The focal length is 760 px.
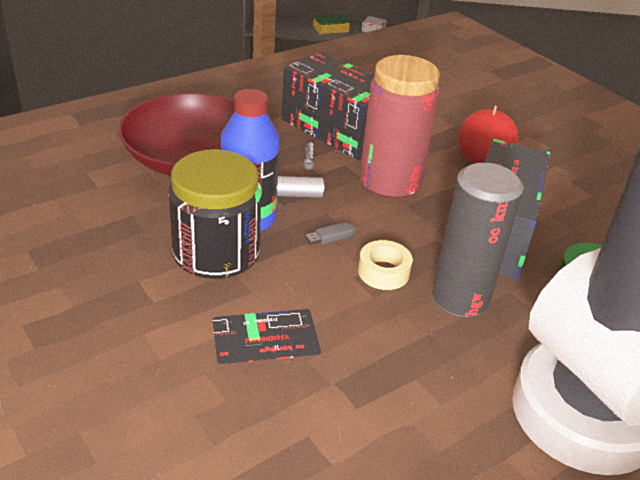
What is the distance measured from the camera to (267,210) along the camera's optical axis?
2.429 feet

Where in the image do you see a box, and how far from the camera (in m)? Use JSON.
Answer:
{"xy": [328, 101], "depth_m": 0.854}

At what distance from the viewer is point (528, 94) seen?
40.34 inches

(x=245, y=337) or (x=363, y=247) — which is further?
(x=363, y=247)

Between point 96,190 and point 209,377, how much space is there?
0.283m

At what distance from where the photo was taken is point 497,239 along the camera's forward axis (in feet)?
2.022

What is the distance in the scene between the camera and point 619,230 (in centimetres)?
47.5

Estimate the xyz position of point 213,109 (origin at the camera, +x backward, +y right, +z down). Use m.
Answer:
(-0.877, -0.124, -0.151)

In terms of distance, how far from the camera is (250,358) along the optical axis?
24.27 inches

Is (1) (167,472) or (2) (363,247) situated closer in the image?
(1) (167,472)

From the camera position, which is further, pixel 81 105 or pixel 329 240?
pixel 81 105

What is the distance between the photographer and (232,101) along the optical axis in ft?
2.843

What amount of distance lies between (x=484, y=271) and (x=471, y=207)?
0.215 ft

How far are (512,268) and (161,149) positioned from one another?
0.403 m

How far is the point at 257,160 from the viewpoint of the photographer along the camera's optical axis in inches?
27.42

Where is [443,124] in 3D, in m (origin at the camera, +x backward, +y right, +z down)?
(-0.943, 0.154, -0.144)

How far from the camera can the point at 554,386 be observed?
22.48 inches

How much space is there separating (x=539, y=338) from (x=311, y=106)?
428 mm
